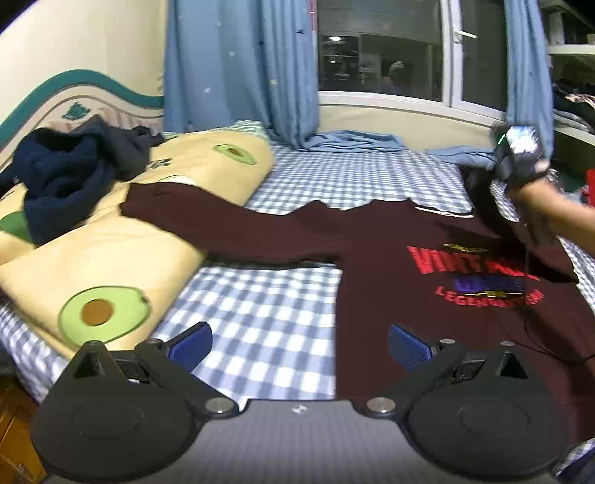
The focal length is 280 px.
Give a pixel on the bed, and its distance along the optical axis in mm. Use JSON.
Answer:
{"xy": [260, 320], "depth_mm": 374}

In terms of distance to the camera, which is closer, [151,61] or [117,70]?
[117,70]

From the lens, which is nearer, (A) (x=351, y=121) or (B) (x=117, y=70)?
(B) (x=117, y=70)

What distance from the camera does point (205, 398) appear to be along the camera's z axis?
0.061 metres

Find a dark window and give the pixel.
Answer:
[379, 56]

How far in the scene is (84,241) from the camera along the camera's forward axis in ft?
1.132

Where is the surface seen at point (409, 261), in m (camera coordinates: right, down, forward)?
(0.198, 0.006, 0.477)

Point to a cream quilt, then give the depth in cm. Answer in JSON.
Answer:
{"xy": [112, 261], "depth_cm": 33.9}

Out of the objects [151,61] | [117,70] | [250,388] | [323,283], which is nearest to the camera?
[250,388]

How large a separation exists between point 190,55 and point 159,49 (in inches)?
8.74

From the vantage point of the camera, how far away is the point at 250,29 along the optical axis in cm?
102.3

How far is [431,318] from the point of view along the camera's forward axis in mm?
355

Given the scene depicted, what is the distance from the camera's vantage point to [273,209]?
70.2 cm

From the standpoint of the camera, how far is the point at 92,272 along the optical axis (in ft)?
1.028

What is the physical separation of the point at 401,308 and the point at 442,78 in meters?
1.571

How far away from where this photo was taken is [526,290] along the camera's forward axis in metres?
0.388

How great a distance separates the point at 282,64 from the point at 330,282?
1.169 meters

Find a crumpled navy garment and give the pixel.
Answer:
[67, 175]

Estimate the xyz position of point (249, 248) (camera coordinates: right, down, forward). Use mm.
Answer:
(-89, -17, 474)

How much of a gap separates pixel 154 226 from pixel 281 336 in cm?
27.2

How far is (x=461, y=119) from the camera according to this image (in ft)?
4.064
